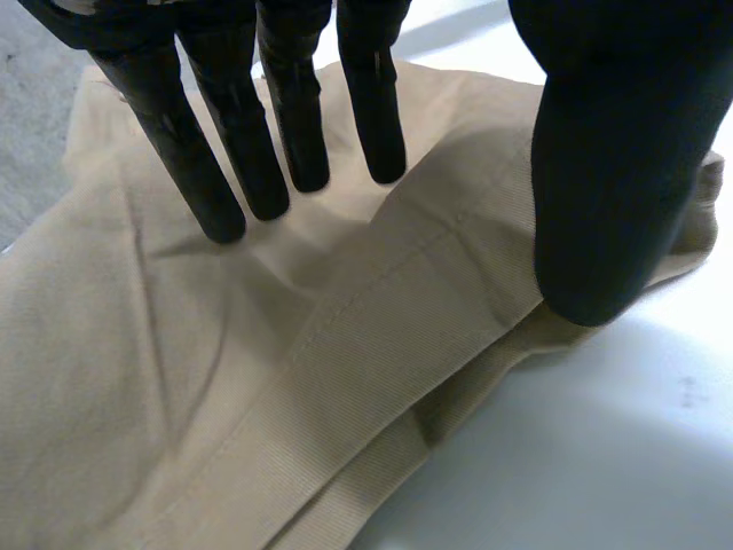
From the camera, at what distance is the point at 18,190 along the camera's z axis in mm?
577

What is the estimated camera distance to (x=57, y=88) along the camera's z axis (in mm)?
588

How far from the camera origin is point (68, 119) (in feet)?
1.973

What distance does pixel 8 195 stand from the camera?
0.571m

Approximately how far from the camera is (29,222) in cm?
59.0

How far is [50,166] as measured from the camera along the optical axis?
1.958ft

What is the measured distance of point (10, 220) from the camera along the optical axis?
57.6 cm

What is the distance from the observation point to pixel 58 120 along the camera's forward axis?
595 mm

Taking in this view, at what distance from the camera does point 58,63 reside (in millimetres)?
585
